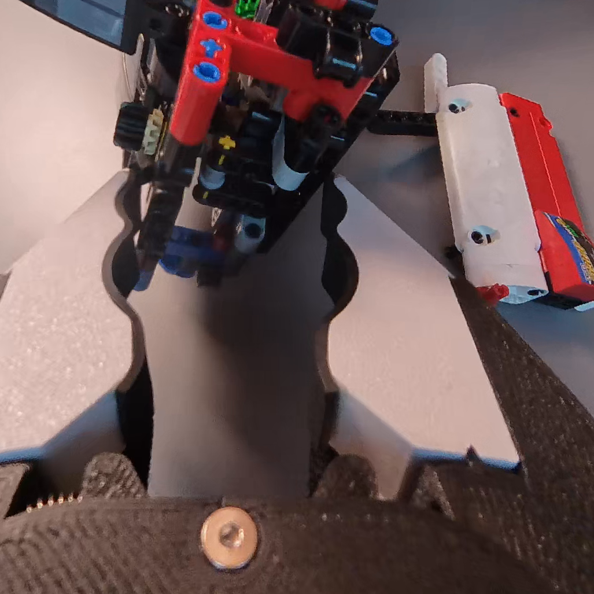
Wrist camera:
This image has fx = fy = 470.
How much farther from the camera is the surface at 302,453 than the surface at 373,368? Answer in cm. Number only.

8.3

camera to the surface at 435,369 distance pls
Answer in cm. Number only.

8.1

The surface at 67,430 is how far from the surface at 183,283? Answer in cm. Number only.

12.3

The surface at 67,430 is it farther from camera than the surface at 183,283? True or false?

False.

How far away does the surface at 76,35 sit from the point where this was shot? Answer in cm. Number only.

24.8

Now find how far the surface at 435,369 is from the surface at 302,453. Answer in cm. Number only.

9.3

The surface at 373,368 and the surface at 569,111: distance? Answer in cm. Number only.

22.3

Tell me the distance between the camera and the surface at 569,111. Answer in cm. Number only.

23.7

